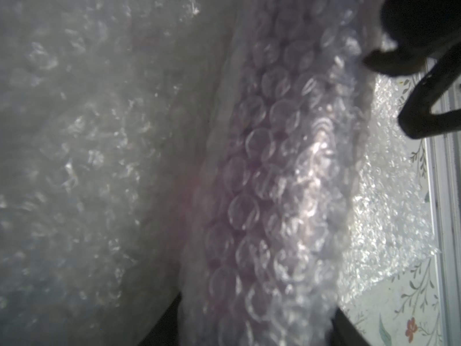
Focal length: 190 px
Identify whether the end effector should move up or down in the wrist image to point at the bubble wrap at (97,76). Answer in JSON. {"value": "up"}
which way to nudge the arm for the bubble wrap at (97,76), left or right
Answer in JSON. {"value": "left"}
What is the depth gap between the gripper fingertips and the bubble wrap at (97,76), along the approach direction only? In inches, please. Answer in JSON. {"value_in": 1.3}
